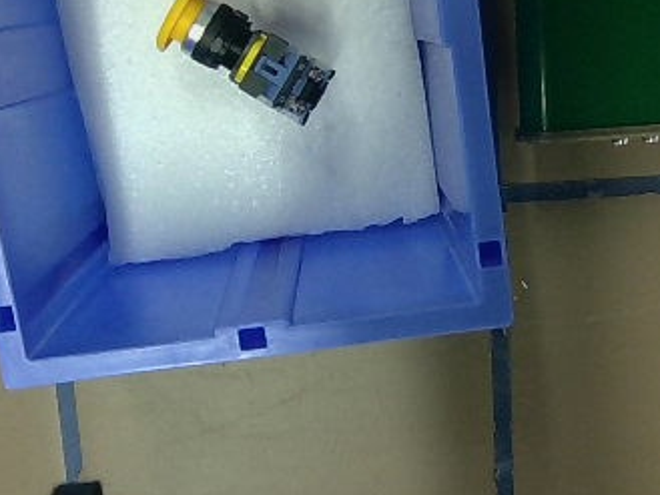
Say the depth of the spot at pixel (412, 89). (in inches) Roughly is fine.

18 in

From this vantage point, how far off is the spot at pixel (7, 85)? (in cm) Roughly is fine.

37 cm

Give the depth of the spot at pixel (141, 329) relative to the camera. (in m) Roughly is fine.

0.38 m

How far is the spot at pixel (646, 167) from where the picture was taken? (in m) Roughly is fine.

0.49 m

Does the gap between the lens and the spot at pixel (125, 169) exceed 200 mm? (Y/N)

Y

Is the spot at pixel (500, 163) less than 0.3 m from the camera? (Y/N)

N

